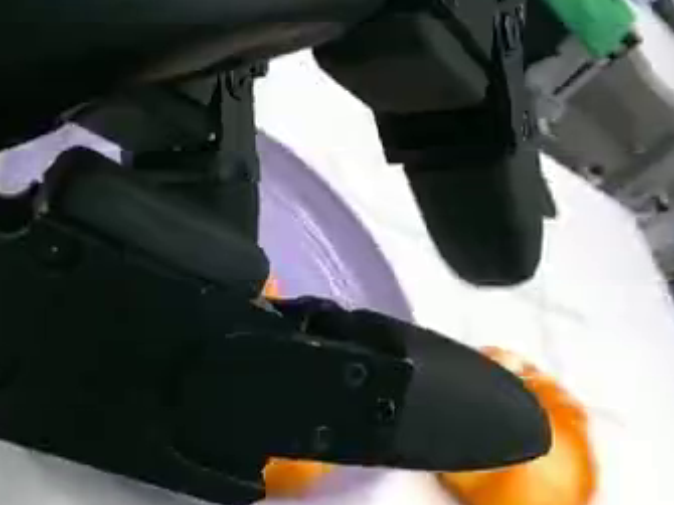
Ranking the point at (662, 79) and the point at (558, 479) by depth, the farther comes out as the point at (662, 79).
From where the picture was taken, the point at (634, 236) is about 811 mm away.
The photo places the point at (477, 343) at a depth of 477 mm.
